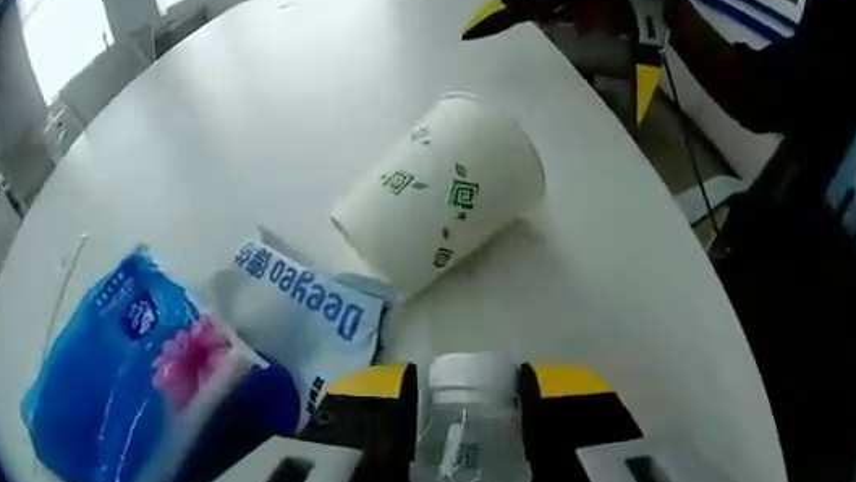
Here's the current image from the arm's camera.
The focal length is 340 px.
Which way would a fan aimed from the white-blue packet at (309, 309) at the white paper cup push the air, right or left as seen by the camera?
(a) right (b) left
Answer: a
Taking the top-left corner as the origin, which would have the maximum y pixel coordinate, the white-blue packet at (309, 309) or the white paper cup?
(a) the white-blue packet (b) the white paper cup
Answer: a
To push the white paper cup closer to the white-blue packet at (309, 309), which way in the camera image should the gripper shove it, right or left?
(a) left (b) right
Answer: a
